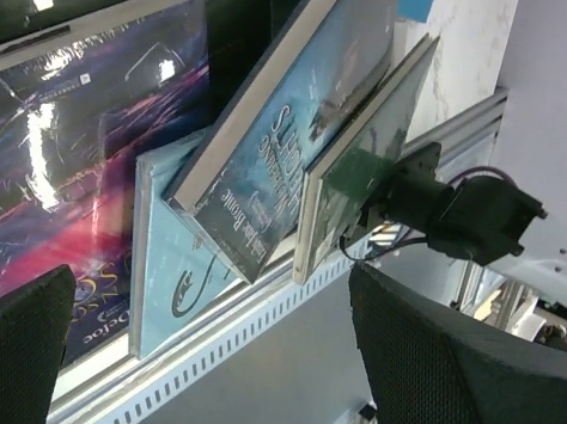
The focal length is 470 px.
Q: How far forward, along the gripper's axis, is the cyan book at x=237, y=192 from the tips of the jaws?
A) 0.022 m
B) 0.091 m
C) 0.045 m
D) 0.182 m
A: B
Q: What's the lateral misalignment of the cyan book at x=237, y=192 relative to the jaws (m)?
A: 0.015 m right
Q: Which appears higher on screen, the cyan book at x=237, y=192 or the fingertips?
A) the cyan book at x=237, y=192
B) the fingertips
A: A
